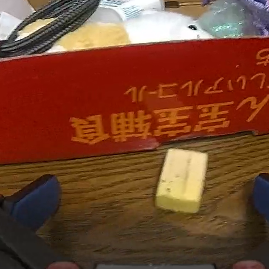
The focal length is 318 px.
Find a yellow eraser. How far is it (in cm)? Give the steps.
Pixel: (182, 185)
Endpoints: (160, 176), (204, 185)
Size in pixels = √((204 - 160)² + (185 - 176)²) = 45 px
Actual size ≈ 2.2 cm
Depth = focal length · actual size / size in pixels = 318 · 2.2 / 45 = 15.5 cm
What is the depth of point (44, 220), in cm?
12.2
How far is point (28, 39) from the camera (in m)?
0.173
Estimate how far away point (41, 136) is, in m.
0.159
